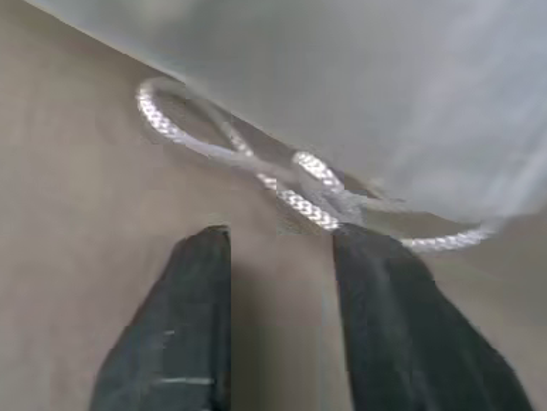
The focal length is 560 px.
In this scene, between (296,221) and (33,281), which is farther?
(296,221)

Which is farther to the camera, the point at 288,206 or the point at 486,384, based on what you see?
the point at 288,206

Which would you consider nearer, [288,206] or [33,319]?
[33,319]

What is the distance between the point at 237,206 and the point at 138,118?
2.8 cm

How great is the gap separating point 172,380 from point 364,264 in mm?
34

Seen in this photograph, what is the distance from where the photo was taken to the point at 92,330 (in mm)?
88

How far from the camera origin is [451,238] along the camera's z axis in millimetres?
131

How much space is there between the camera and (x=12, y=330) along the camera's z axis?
3.21 inches

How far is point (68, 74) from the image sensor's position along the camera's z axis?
0.114 m

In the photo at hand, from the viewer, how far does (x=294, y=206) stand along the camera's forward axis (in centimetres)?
12.2

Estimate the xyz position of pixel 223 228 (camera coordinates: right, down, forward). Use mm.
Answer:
(-8, 4, 93)

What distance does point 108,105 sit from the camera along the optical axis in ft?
0.378

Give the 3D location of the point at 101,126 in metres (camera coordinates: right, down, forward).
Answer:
(-0.035, -0.016, 0.112)

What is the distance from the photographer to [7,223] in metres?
0.090

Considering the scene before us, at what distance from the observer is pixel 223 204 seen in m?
0.116

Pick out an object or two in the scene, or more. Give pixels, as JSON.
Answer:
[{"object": "cord", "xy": [245, 156]}]

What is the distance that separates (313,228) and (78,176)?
49 millimetres

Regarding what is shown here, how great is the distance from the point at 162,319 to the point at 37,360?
25 millimetres
